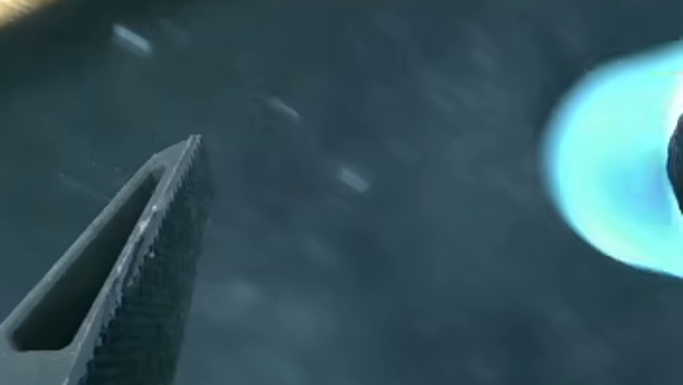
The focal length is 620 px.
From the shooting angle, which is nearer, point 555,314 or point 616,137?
point 616,137

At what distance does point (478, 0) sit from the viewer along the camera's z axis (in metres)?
0.227

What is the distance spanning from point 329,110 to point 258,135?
0.027 meters

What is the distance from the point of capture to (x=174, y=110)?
8.65 inches

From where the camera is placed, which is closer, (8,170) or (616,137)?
(616,137)

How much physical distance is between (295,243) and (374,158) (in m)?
0.041

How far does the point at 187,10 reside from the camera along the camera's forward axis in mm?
219

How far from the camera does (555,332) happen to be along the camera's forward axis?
9.30 inches

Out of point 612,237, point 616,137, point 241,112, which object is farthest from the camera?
point 241,112

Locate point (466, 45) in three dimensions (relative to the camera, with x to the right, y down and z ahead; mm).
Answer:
(47, -55, 228)

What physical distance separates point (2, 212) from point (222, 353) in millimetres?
87

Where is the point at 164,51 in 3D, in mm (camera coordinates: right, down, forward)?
(-61, -49, 219)

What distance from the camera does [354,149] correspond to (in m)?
0.226

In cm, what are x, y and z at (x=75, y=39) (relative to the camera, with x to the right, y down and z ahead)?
(-9.0, -5.2, 21.6)

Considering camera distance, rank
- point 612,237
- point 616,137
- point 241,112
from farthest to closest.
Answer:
point 241,112 > point 612,237 > point 616,137

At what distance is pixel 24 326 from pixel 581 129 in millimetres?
175

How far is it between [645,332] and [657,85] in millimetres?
126

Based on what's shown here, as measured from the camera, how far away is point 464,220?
231mm

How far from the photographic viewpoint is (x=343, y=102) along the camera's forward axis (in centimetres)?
22.4

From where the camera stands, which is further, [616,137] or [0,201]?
[0,201]

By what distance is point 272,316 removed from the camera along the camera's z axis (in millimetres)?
224

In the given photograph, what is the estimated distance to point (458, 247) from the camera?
0.758 ft

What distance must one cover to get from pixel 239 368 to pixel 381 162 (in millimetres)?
89
